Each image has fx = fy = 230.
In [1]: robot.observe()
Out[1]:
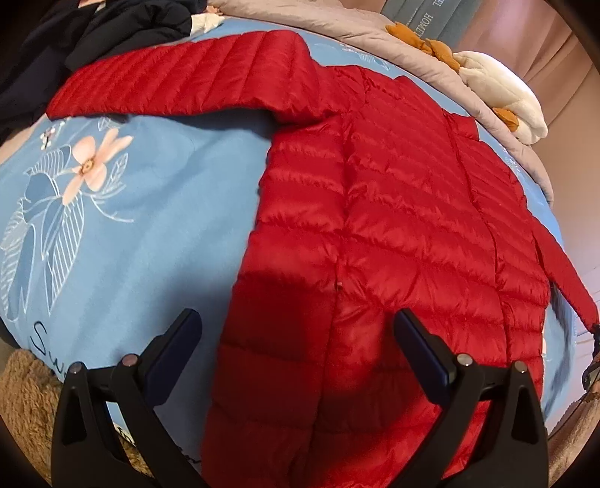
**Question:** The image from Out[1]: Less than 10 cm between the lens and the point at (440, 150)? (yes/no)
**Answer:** no

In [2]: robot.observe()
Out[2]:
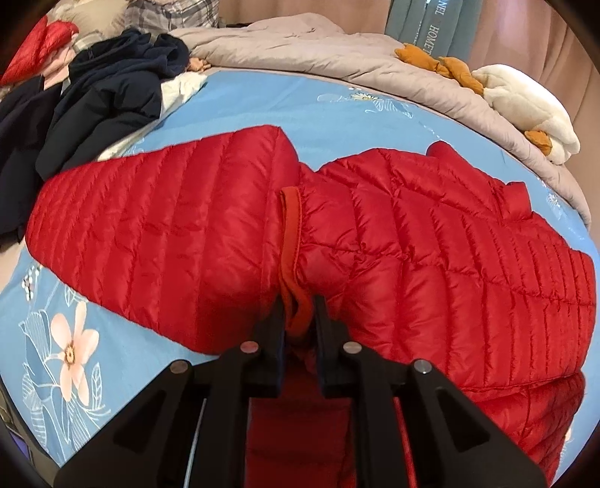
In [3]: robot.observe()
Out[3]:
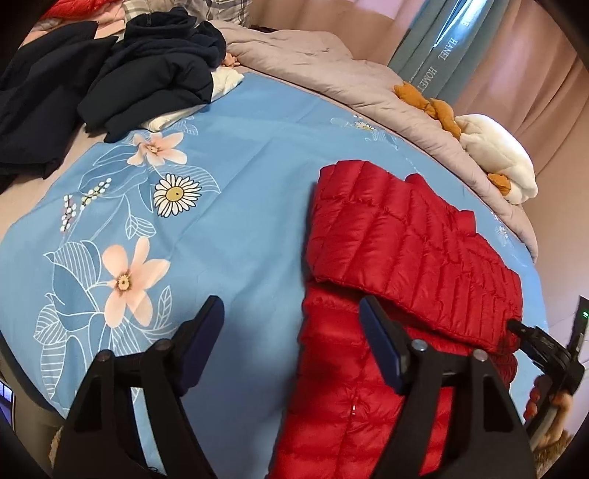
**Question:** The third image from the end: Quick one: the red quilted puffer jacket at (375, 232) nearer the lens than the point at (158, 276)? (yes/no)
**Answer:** no

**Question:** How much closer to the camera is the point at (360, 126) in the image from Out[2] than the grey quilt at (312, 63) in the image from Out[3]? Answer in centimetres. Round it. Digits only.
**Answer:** 25

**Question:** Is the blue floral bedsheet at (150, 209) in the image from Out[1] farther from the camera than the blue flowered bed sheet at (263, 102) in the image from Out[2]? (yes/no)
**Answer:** no

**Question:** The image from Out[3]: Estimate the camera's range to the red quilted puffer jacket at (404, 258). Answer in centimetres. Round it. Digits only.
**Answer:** 20

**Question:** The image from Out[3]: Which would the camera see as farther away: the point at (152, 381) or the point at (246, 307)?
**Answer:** point at (246, 307)

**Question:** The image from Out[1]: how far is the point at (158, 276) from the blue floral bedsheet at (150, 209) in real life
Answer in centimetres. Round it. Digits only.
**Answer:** 5

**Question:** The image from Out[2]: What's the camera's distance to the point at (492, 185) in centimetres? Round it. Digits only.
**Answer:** 22

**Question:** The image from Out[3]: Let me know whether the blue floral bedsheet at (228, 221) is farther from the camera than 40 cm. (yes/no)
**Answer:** no

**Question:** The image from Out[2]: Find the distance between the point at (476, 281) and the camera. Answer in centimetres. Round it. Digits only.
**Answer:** 15

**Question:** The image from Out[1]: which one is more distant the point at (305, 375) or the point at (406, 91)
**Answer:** point at (406, 91)

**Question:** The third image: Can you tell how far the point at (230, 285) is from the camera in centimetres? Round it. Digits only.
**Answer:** 19

